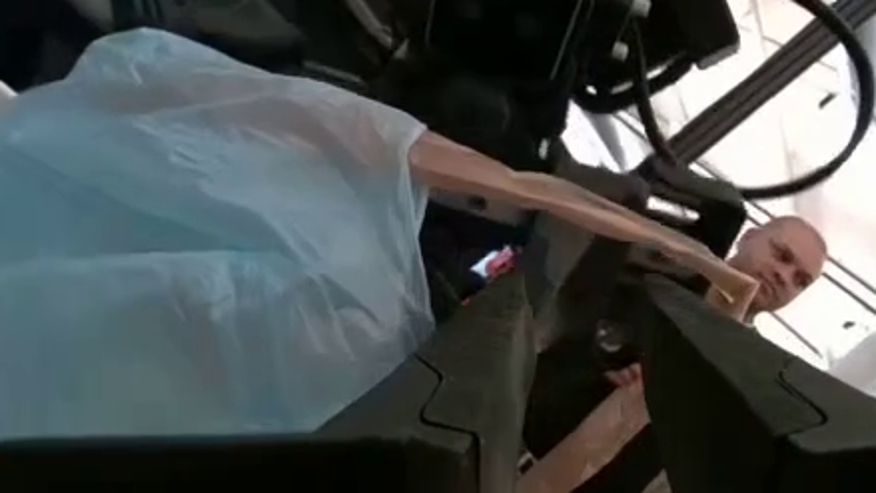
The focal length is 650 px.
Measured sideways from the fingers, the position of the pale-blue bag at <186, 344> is 74 millimeters to the left.
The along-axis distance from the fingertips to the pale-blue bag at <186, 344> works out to 8 millimeters.
